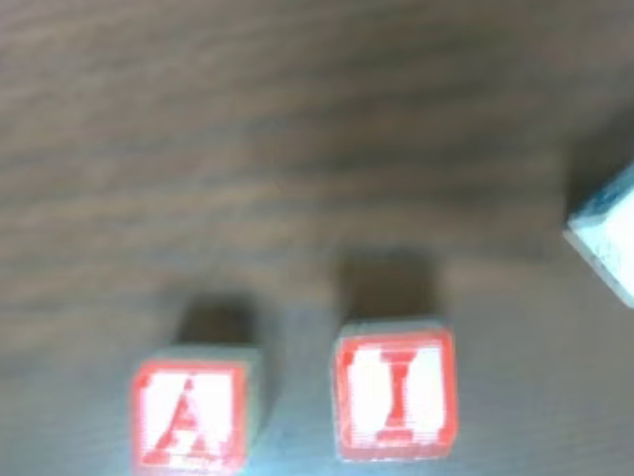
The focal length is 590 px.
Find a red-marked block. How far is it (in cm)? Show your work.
Position in the image: (398, 424)
Edges: (334, 393), (454, 389)
Size in the image = √((454 − 334)² + (393 − 389)²) = 120 px
Real size ≈ 3.1 cm
Distance from the camera = focal length × real size ÷ size in the image = 590 × 3.1 ÷ 120 = 15.2 cm
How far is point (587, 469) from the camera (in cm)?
18.0
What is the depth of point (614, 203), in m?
0.148
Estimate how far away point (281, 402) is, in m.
0.189
